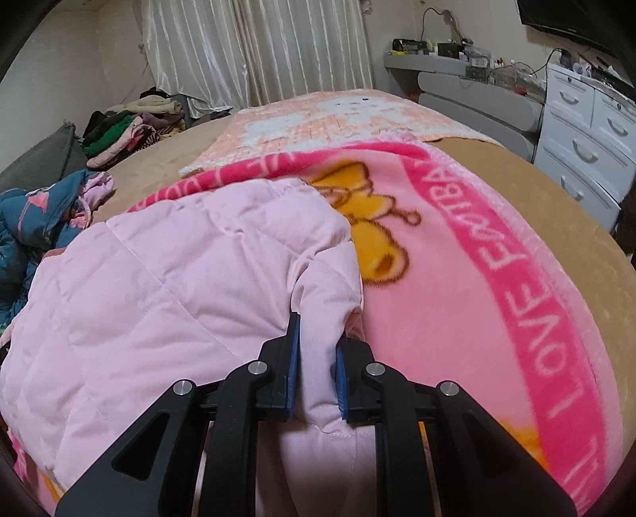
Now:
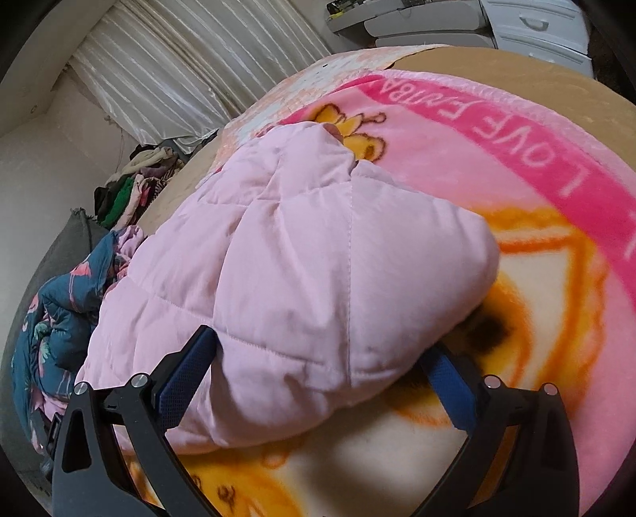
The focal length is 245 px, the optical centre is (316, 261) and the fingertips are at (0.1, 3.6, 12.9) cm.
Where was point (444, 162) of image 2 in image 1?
[464, 334]
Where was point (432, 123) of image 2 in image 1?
[468, 262]
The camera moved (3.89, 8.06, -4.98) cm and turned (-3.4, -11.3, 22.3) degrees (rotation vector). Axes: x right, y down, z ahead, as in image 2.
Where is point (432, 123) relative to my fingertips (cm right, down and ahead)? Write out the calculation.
Same point in image 1: (468, 262)
Lens distortion: significant, but it mostly cancels in the depth
With the camera's turn undone = (468, 262) rotated by (3.4, 11.3, -22.3) degrees = (529, 169)
Disparity in x = 529 - 432 = 97 px
Pixels from centre = 529 - 316 = 213 px
Depth = (focal length · move right - pixels from centre · move ahead) / disparity = (245 · 3.89 - 213 · (-4.98)) / 97 = (953.05 - (-1060.74)) / 97 = 2013.79 / 97 = 20.8 cm
Right of the camera ≈ 12.4 cm
Down from the camera ≈ -14.6 cm
Offset = (right, down, depth) - fingertips = (12.4, -14.6, 20.8) - (0.1, 3.6, 12.9) = (12.3, -18.2, 7.9) cm
Between the fingers? no
